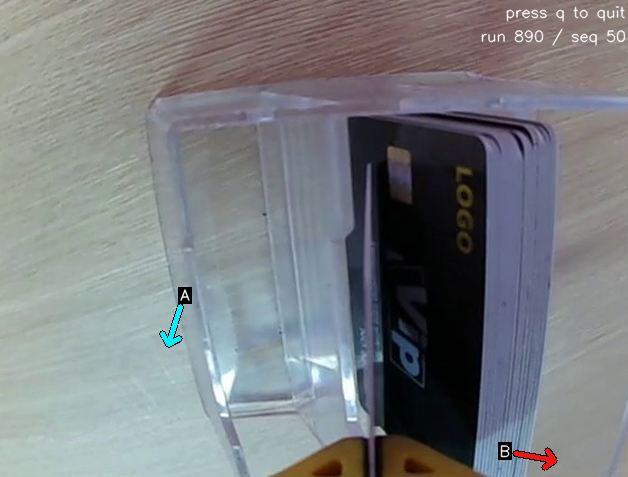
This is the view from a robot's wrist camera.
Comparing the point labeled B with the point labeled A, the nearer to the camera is the point labeled A.
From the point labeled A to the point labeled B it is 0.165 metres.
